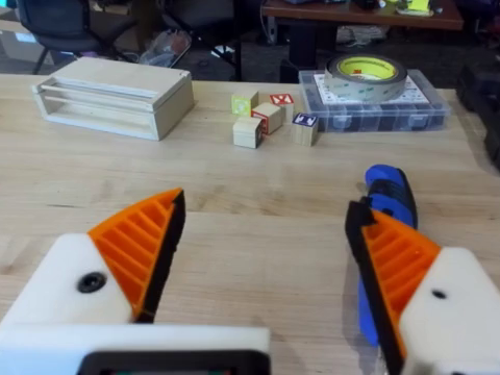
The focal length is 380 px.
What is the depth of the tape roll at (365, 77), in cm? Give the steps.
Real size ≈ 10.9 cm
Edges: (325, 78), (405, 78)
Apparent size = 405 − 325 = 80 px
Distance = focal length × real size ÷ apparent size = 380 × 10.9 ÷ 80 = 51.8 cm
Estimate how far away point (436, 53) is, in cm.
291.5
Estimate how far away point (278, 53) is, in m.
3.028
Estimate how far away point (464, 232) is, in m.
0.385
